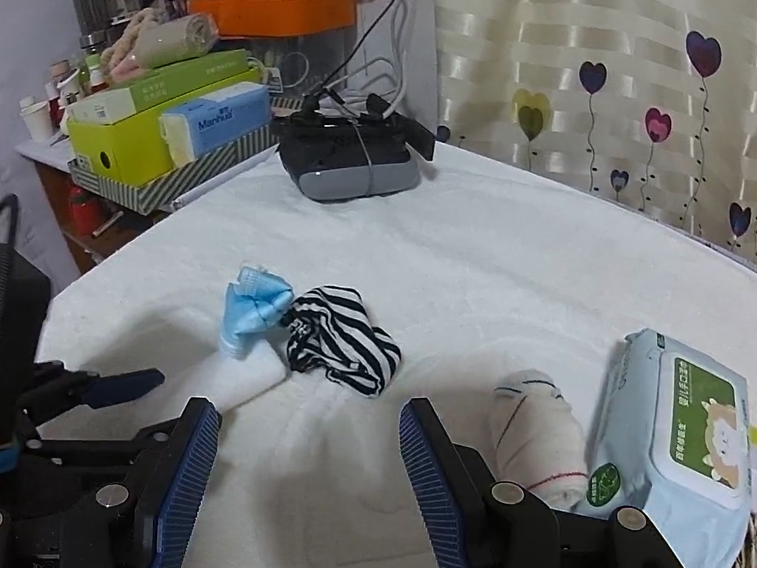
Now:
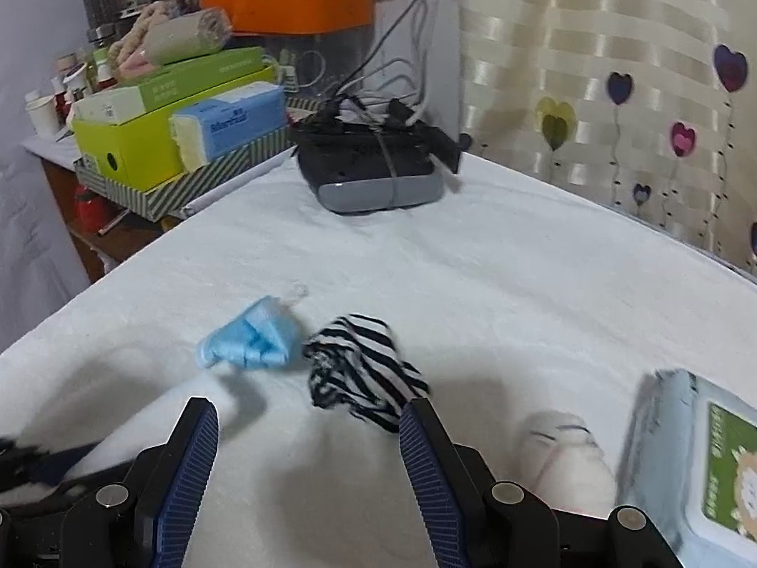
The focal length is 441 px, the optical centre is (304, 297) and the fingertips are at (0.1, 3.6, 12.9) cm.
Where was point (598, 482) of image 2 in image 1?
[565, 432]
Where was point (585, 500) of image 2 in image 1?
[551, 448]
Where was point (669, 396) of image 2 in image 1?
[636, 354]
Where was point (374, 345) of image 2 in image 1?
[346, 312]
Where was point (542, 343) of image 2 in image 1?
[516, 315]
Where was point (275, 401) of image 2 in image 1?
[258, 373]
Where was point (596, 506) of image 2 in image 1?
[563, 454]
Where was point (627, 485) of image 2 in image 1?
[598, 440]
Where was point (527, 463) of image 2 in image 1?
[495, 419]
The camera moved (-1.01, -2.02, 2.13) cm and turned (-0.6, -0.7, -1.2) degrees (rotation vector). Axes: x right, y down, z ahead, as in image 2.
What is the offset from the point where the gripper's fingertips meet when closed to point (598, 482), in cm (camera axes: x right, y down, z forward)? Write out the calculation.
In image 1: (565, 432)
Lens distortion: too large to triangulate
Depth ≈ 16.1 cm
Right of the camera ≈ 13.9 cm
Down from the camera ≈ 8.7 cm
Offset = (right, down, depth) - fingertips = (13.9, 8.7, 16.1) - (0.1, 3.6, 12.9) = (13.8, 5.1, 3.2) cm
Between the fingers? no
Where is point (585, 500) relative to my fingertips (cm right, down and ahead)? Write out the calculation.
In image 1: (551, 448)
Lens distortion: too large to triangulate
Depth ≈ 15.7 cm
Right of the camera ≈ 13.0 cm
Down from the camera ≈ 9.3 cm
Offset = (right, down, depth) - fingertips = (13.0, 9.3, 15.7) - (0.1, 3.6, 12.9) = (12.9, 5.7, 2.8) cm
Between the fingers? no
